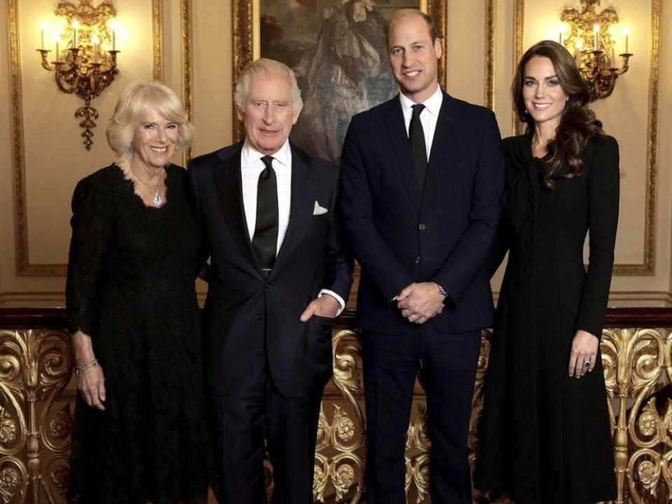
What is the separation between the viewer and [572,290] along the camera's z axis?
2736 mm

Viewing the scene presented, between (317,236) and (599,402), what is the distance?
47.4 inches

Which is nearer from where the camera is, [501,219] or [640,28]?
[501,219]

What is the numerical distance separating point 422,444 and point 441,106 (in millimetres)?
1397

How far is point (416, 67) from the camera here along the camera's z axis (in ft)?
9.16

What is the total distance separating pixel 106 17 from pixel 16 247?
7.05 feet

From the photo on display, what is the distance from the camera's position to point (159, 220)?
2.73 meters

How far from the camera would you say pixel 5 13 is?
253 inches

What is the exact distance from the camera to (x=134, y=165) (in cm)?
280

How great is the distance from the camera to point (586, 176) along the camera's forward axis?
2707 millimetres

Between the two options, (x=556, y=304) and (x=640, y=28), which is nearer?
(x=556, y=304)

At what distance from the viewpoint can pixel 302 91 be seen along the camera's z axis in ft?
21.4

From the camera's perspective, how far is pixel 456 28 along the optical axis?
21.6ft

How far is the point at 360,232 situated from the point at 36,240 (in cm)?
472

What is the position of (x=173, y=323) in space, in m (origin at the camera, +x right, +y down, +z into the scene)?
(-0.58, 0.26, 2.70)

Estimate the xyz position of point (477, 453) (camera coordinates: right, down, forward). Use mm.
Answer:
(554, 789, 2924)

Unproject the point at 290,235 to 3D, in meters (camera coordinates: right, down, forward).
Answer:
(-0.16, -0.06, 2.72)

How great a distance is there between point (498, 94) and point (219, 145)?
252cm

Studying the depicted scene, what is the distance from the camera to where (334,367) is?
3148 mm

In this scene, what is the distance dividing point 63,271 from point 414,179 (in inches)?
187

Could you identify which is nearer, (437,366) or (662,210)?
(437,366)
